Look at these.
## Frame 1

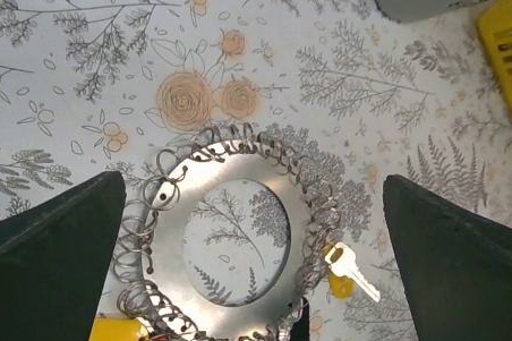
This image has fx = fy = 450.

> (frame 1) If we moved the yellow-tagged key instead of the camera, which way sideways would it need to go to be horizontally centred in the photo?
right
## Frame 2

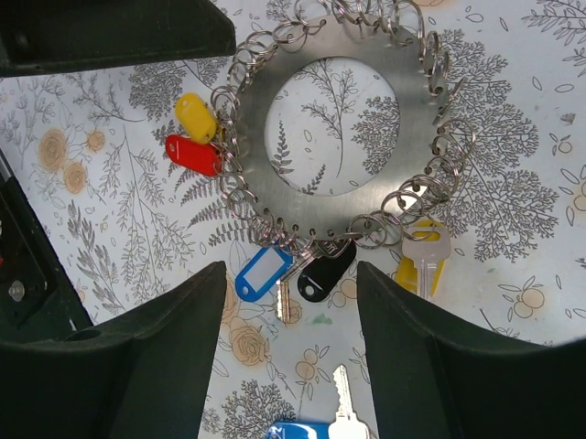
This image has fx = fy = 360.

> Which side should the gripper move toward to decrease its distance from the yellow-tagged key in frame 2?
left
